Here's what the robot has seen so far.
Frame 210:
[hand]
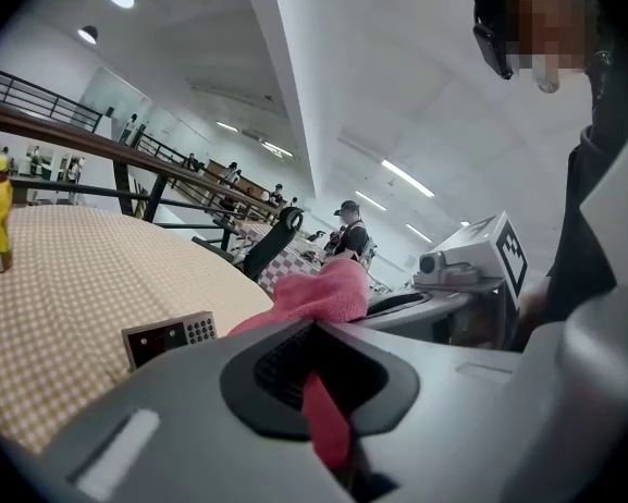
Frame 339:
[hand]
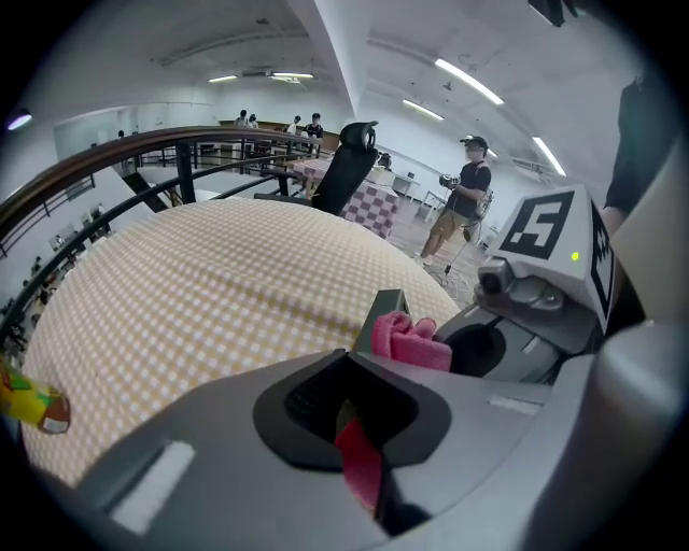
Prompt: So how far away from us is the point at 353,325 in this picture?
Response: 0.24 m

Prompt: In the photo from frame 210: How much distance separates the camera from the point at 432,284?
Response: 0.14 m

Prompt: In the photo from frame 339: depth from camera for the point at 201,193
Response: 2.68 m

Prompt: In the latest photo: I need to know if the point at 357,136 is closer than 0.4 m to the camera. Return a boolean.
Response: false

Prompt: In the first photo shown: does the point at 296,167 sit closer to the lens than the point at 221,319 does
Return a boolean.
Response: false

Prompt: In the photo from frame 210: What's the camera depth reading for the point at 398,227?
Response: 5.31 m

